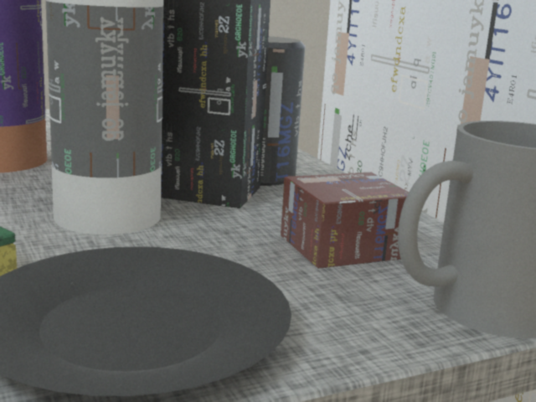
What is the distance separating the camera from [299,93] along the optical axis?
604 mm

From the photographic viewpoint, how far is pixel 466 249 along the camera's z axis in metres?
0.374

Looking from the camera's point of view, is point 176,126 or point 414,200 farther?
point 176,126

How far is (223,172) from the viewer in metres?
0.544

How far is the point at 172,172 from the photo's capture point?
21.84 inches

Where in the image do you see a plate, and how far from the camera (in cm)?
(136,321), 35.8 cm

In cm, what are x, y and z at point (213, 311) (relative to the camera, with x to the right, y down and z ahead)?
(-2.9, 5.8, 37.3)

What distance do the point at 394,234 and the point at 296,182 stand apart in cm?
7.2

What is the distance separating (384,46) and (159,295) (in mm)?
607

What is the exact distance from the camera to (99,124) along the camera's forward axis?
18.00 inches

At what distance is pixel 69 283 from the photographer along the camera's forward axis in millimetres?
385

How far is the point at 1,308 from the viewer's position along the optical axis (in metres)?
0.346

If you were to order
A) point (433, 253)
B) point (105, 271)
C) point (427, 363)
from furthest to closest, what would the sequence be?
point (433, 253)
point (105, 271)
point (427, 363)

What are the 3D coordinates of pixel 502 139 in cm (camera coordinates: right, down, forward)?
(13.6, -3.6, 41.2)

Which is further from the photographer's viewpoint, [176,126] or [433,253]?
[176,126]

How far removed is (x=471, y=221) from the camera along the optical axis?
369 mm

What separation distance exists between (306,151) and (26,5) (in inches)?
93.03

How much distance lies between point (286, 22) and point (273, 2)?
3.55 inches
